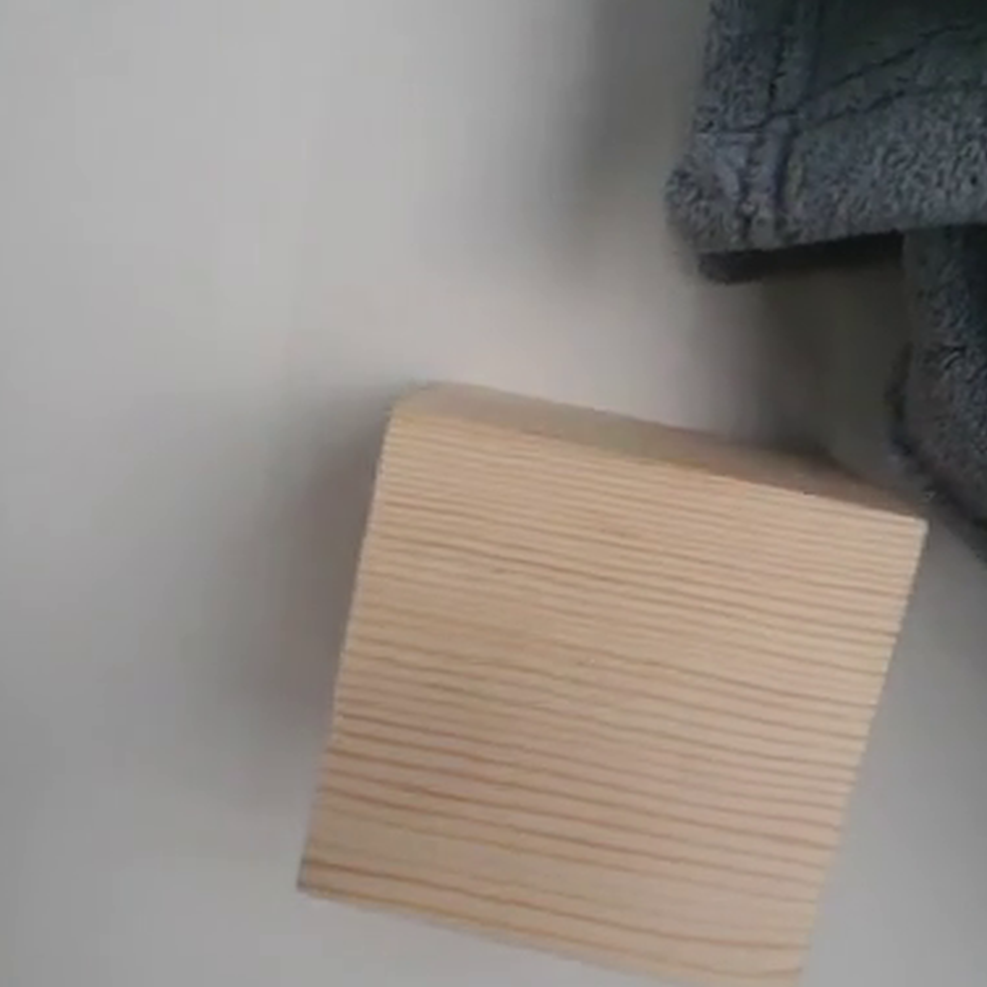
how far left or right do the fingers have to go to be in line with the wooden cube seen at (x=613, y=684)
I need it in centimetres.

Maybe 2.1 centimetres right.

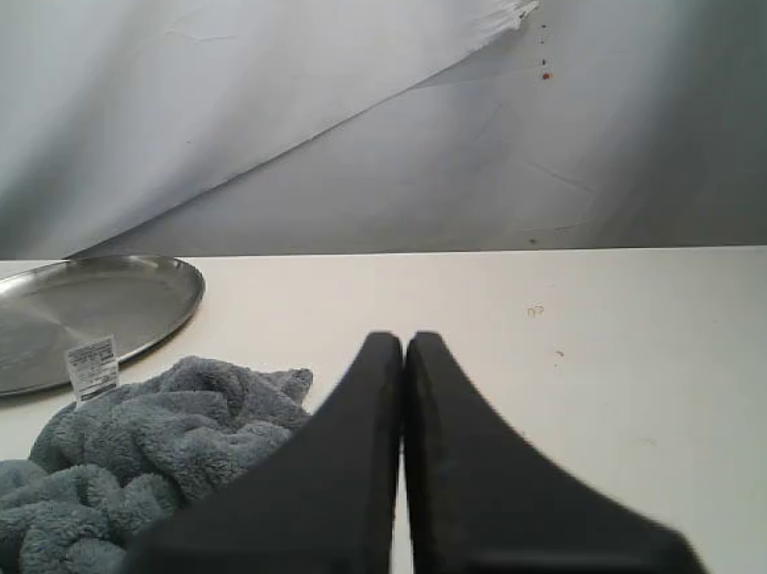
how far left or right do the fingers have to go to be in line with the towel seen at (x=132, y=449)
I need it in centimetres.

Maybe 14.0 centimetres left.

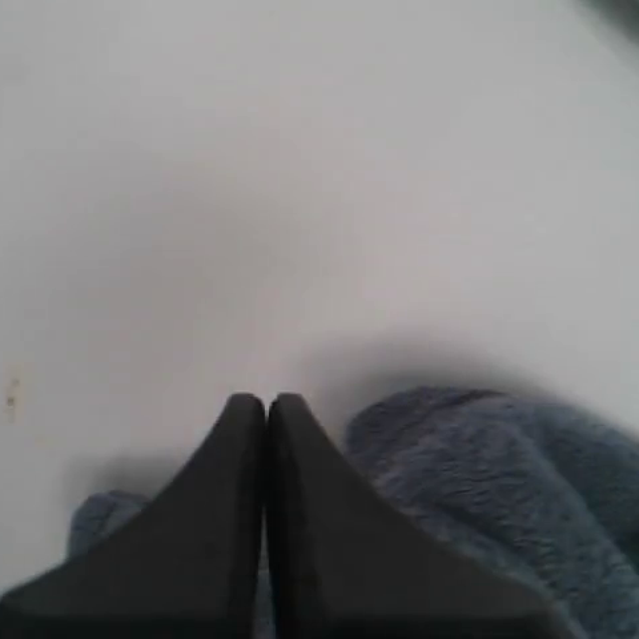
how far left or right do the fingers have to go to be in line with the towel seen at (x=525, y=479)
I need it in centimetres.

Maybe 6.9 centimetres right.

